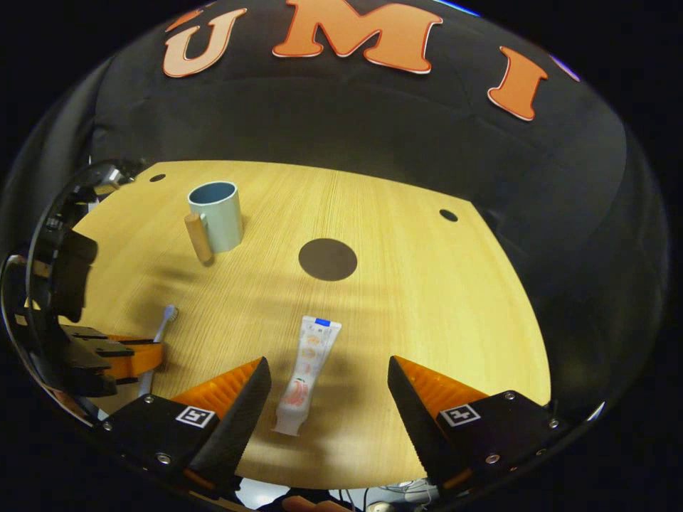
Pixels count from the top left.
(1) what depth is the spot at (235, 320) at
Solution: Around 24.9cm.
(2) Is the spot at (154, 198) at less than 30cm from the camera?
Solution: No.
(3) Depth of the spot at (375, 423) from the viewer?
Solution: Around 18.0cm.
(4) Which object has the greater depth, the spot at (166, 203) or the spot at (279, 117)?
Solution: The spot at (279, 117).
(5) dist the spot at (235, 320) to the spot at (154, 198)?
Solution: Around 46.5cm.
(6) From the camera, how far is the spot at (377, 108)?
Solution: Around 45.7cm.
